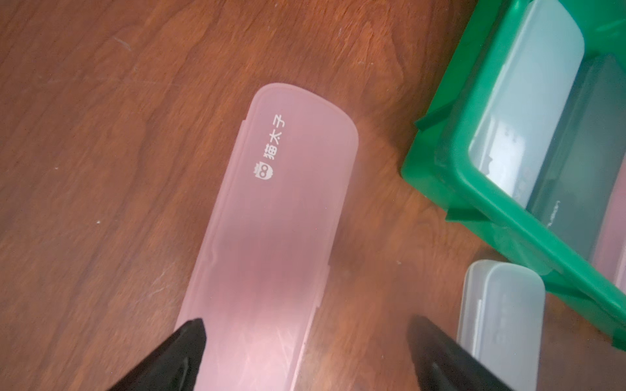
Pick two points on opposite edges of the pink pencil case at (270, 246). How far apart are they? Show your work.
Physical size ≈ 7.3 cm
Endpoints: (208, 226), (327, 264)
Apparent size = √((327 − 208)² + (264 − 226)²) = 125 px
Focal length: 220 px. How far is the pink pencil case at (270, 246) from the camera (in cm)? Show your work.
Distance from the camera = focal length × physical size ÷ apparent size = 220 × 7.3 ÷ 125 = 12.8 cm
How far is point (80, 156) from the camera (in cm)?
12.3
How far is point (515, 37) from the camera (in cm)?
12.6
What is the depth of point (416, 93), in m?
0.182
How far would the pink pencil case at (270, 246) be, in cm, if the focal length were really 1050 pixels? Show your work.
Distance from the camera = focal length × physical size ÷ apparent size = 1050 × 7.3 ÷ 125 = 61.3 cm
